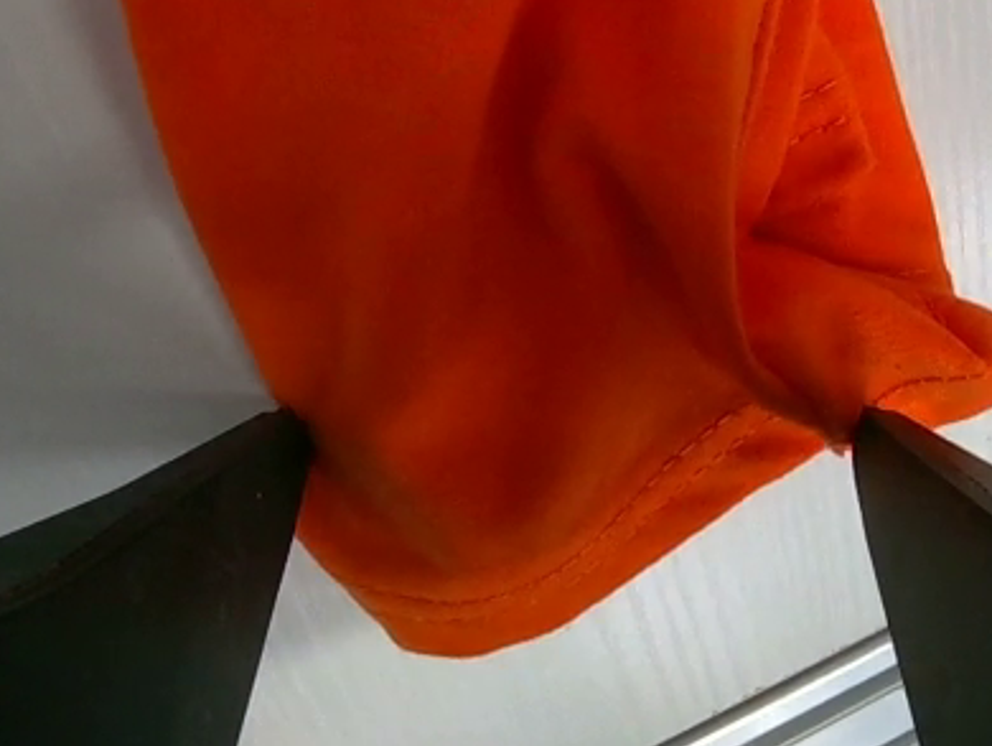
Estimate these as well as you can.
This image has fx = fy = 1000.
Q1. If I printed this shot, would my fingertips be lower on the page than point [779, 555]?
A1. No.

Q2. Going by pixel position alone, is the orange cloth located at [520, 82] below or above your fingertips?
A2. Above.

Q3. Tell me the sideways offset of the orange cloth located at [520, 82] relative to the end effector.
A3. Left by 0.6 cm.

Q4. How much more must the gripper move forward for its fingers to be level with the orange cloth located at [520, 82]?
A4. 0.8 cm.

